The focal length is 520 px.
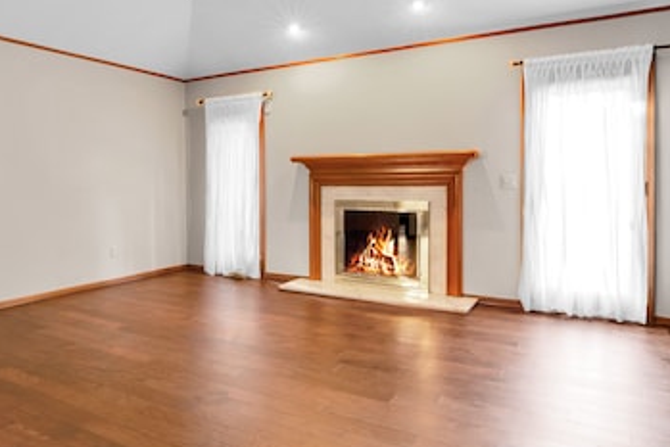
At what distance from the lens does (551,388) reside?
130 inches

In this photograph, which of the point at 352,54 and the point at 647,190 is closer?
the point at 647,190

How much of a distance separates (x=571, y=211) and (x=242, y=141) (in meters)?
3.56

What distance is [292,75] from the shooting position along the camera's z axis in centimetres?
600

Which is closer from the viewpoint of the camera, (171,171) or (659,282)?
(659,282)

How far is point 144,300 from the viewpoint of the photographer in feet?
16.7

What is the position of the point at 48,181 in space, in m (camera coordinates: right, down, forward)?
(-2.98, -0.44, 5.01)

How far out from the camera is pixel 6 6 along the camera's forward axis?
407cm

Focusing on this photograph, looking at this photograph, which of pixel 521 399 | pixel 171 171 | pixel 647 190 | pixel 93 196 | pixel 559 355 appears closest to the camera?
pixel 521 399

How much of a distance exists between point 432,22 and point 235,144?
271cm

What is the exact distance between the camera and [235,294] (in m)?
5.46

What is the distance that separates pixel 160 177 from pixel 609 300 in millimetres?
4902

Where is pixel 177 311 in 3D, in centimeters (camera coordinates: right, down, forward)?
(-146, 80, 469)

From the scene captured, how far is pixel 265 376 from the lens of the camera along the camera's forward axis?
3246 mm

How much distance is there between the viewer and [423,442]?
101 inches

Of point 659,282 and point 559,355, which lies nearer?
point 559,355

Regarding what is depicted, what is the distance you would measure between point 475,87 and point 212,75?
326cm

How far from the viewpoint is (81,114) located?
5.29 meters

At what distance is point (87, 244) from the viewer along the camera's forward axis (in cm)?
547

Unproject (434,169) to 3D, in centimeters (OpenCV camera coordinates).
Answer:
(94, -55, 531)

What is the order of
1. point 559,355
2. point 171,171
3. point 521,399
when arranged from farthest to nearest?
point 171,171 > point 559,355 > point 521,399

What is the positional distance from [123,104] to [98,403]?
4.06m

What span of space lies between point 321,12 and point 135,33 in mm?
2010
